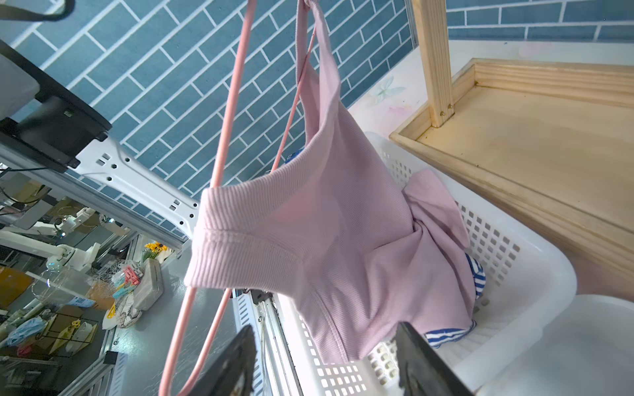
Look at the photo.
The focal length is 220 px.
**Along the gripper's axis, how far is the basket located at 563,274 ahead of the jaws?
(a) 0.112m (b) 0.224m (c) 0.079m (d) 0.158m**
c

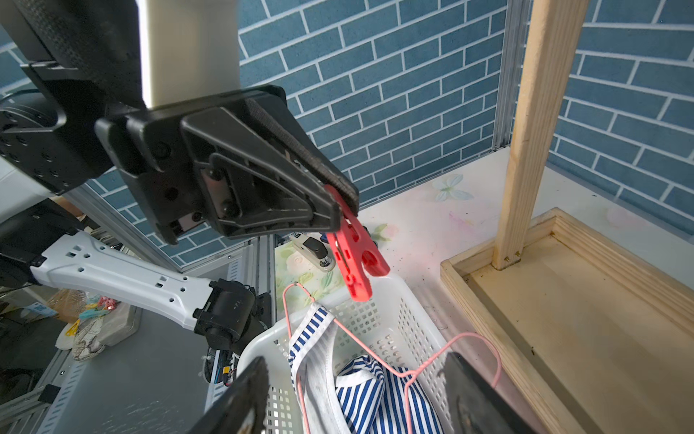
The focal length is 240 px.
**Along the gripper's axis, how far is the red clothespin ahead of the jaws?
(a) 0.045m (b) 0.115m (c) 0.072m (d) 0.028m**
d

